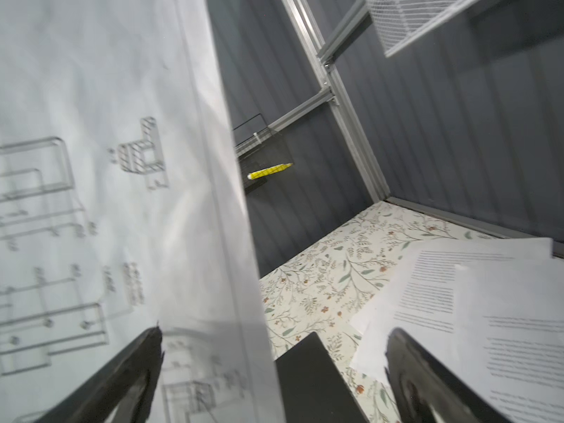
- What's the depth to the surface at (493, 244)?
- Close to 16.7 inches.
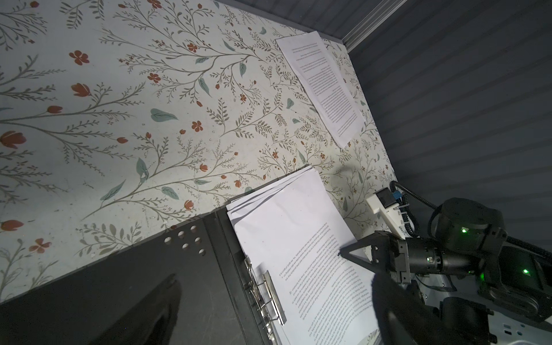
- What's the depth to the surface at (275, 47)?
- Close to 17.7 inches.
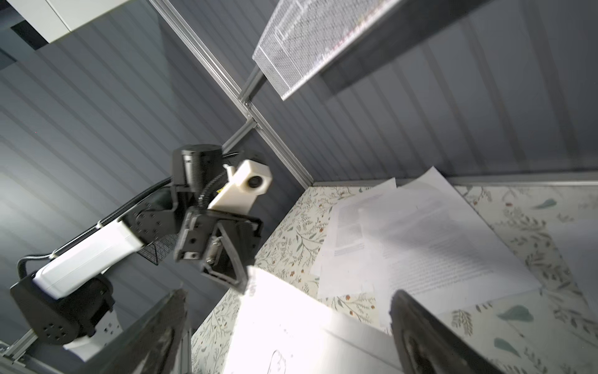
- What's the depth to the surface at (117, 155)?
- Close to 27.9 inches.
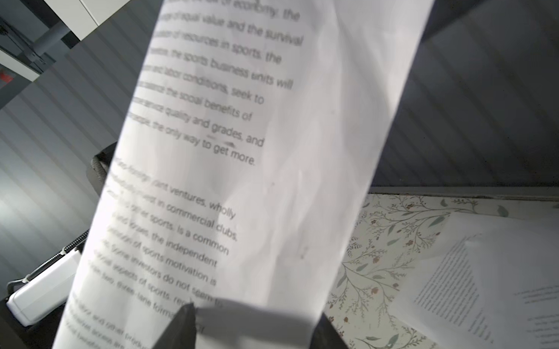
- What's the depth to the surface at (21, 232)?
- Close to 25.4 inches.
